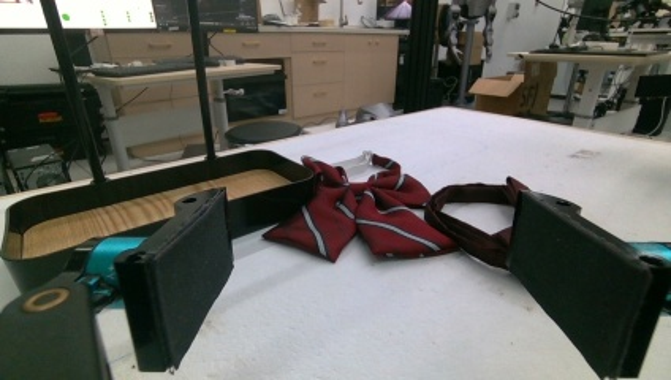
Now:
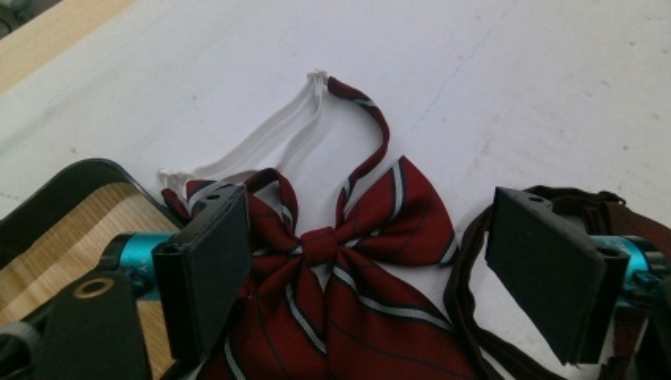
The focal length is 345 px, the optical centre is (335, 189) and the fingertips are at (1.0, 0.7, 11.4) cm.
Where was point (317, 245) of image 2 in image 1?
[357, 186]
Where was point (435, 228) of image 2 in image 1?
[421, 194]
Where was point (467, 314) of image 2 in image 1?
[436, 211]
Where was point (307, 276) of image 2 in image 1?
[350, 194]
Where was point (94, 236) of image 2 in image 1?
[247, 179]
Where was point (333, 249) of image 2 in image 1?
[365, 186]
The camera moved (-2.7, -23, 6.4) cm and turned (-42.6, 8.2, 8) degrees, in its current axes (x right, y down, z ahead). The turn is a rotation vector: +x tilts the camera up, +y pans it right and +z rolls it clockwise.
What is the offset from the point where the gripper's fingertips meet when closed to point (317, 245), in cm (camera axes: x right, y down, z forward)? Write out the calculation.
Match in image 1: (357, 186)
Lens distortion: small
Corrected for the turn = (357, 186) rotated by (42.6, -8.2, -8) degrees = (279, -134)
Parallax in y = -134 - 245 = -379 px
Pixels from centre = -134 - 189 = -323 px
Depth = (focal length · move down - pixels from centre · move ahead) / parallax = (345 · (-23) - (-323) · 6.4) / (-379) = (-7935 - (-2067.2)) / (-379) = -5867.8 / (-379) = 15.5 cm
Right of the camera = (x - centre x) · depth / focal length = (317 - 335) · 15.5 / 345 = -0.8 cm
Down from the camera = (y - centre y) · depth / focal length = (245 - 189) · 15.5 / 345 = 2.5 cm
Offset = (right, down, depth) - fingertips = (-0.8, 2.5, 15.5) - (1.0, 0.7, 11.4) = (-1.8, 1.8, 4.1) cm
Would closing now pinch that exact spot? no
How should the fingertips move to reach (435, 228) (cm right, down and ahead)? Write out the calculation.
Match in image 1: (421, 194)
Lens distortion: small
Corrected for the turn = (421, 194) rotated by (42.6, -8.2, -8) degrees = (365, -128)
Parallax in y = -128 - 228 = -356 px
Pixels from centre = -128 - 189 = -317 px
Depth = (focal length · move down - pixels from centre · move ahead) / parallax = (345 · (-23) - (-317) · 6.4) / (-356) = (-7935 - (-2028.8)) / (-356) = -5906.2 / (-356) = 16.6 cm
Right of the camera = (x - centre x) · depth / focal length = (435 - 335) · 16.6 / 345 = 4.8 cm
Down from the camera = (y - centre y) · depth / focal length = (228 - 189) · 16.6 / 345 = 1.9 cm
Offset = (right, down, depth) - fingertips = (4.8, 1.9, 16.6) - (1.0, 0.7, 11.4) = (3.8, 1.2, 5.2) cm
Would closing now pinch that exact spot? no
